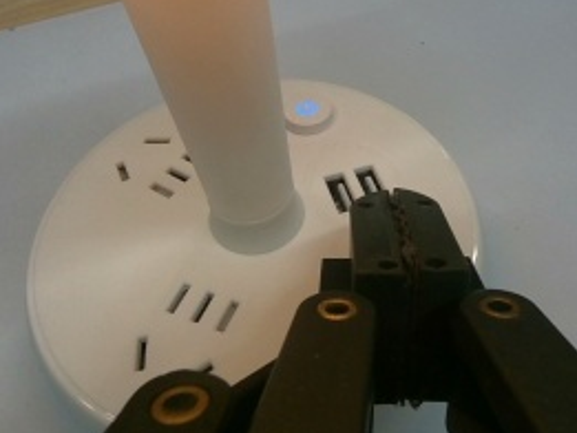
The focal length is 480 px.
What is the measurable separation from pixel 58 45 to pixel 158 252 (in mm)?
167

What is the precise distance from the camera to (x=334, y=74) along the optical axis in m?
0.208

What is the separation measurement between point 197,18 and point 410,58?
15.8 centimetres

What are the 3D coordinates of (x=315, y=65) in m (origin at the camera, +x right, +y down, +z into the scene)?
(0.012, -0.067, 0.213)

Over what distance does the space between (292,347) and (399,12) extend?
0.213 m

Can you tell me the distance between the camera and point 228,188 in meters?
0.106

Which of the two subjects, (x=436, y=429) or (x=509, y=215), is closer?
(x=436, y=429)

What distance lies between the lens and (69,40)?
24.3 centimetres

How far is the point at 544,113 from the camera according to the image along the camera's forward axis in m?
0.181

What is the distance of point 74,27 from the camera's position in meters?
0.249

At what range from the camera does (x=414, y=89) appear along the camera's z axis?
19.7 centimetres

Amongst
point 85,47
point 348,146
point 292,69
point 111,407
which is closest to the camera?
point 111,407

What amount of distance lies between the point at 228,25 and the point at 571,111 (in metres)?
0.162

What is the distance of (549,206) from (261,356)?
0.112 m

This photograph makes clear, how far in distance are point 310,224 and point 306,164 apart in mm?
21

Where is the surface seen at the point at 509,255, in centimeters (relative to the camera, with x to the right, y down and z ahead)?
(7.1, 1.2, 14.6)

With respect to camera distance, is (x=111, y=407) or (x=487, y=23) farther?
(x=487, y=23)

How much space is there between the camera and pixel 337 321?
0.224 feet

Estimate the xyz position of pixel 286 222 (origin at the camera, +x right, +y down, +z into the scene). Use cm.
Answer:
(0.0, 0.1, 12.0)

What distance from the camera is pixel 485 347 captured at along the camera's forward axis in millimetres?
60

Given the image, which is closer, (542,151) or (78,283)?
(78,283)

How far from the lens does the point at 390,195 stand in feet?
0.373

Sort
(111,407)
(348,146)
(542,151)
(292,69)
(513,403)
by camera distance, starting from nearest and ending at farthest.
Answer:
(513,403) → (111,407) → (348,146) → (542,151) → (292,69)
